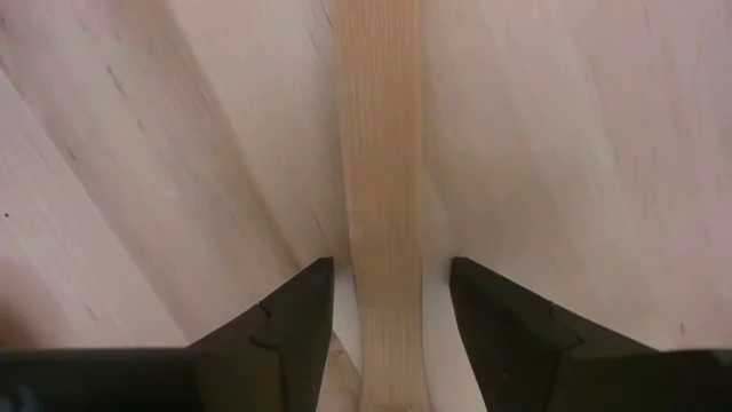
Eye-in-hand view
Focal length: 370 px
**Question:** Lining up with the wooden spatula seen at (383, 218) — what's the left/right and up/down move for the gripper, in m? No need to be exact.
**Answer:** Left: 0.01 m / up: 0.02 m.

